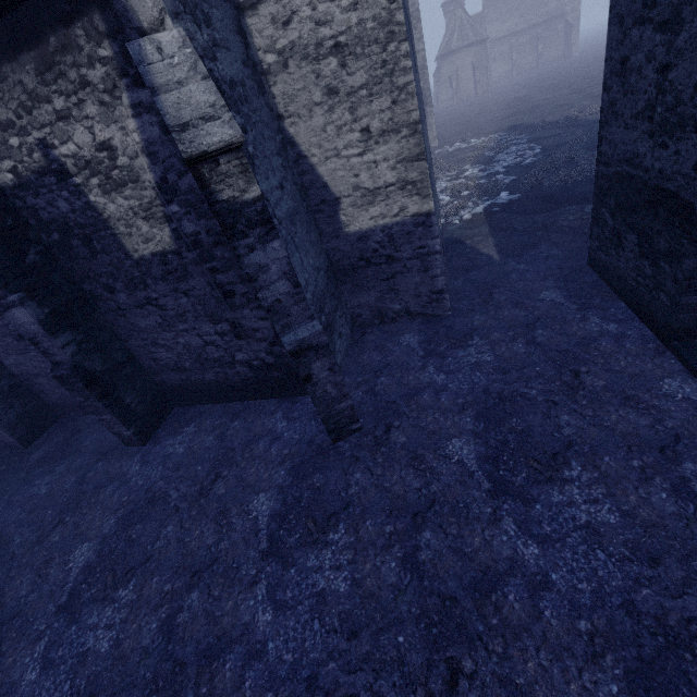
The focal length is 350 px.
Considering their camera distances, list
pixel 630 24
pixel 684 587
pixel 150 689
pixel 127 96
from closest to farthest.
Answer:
pixel 684 587
pixel 150 689
pixel 127 96
pixel 630 24

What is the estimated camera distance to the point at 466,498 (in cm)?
480

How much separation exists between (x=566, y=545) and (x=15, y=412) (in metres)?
12.5

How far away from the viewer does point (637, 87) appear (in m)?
5.44

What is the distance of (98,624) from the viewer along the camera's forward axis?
4914mm

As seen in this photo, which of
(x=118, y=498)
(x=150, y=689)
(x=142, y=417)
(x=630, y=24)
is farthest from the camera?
(x=142, y=417)

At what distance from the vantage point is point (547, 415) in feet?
17.9

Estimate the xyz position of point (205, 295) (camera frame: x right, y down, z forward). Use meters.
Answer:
(-2.67, -0.99, 6.51)

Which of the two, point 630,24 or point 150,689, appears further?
point 630,24

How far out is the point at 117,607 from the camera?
16.5ft

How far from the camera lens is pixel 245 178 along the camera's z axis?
160 inches

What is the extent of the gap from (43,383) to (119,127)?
7.74 metres

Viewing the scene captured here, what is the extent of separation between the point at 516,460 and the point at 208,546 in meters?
4.83

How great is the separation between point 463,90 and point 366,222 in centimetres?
6774

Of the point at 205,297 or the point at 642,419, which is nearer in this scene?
the point at 642,419

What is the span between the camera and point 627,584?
3594mm

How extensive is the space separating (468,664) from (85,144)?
8227 mm

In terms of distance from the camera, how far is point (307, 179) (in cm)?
722

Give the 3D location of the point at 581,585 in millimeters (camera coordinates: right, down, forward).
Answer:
(2467, 2513, 3697)

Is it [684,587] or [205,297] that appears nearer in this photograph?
[684,587]

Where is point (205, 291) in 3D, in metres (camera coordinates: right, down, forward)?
(-2.65, -1.06, 6.45)

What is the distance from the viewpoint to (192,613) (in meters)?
4.65

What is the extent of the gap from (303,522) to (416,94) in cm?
735
